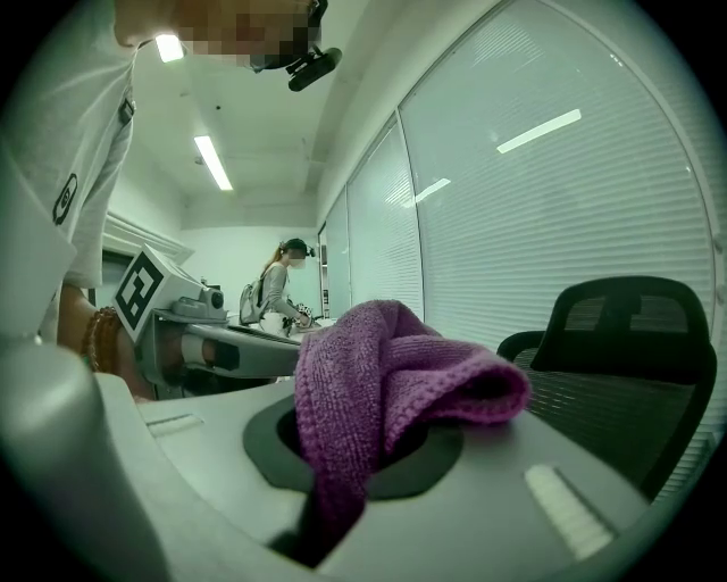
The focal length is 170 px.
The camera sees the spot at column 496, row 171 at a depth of 47 centimetres.
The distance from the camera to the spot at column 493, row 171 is 49 centimetres.
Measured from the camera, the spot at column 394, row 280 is 118 centimetres away.
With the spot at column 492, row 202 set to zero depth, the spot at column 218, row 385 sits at -39 centimetres.
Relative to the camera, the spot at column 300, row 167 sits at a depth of 287 centimetres.
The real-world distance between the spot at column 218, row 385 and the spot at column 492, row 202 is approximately 87 centimetres.
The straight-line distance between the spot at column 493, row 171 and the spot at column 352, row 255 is 158 centimetres.
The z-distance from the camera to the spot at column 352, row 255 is 194 centimetres.
